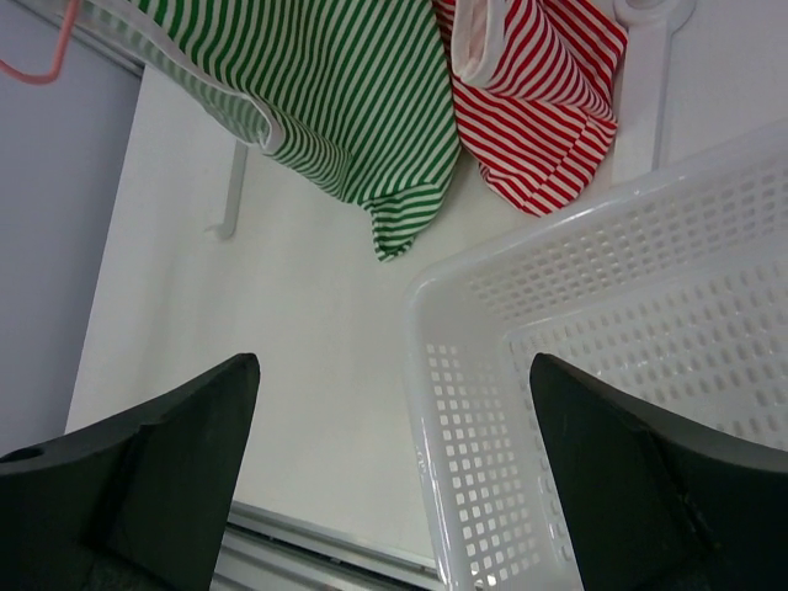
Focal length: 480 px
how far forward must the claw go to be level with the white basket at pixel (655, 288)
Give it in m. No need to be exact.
around 0.15 meters
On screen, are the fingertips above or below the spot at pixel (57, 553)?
above
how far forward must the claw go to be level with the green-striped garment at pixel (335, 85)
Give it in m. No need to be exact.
around 0.31 meters
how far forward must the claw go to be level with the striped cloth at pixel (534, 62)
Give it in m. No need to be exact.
around 0.20 meters
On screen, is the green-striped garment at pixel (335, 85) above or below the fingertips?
above
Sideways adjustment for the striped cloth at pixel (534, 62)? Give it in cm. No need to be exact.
right: 8 centimeters
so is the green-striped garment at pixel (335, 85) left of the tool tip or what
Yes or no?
yes
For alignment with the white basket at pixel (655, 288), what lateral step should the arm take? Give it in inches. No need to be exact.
right: 8 inches
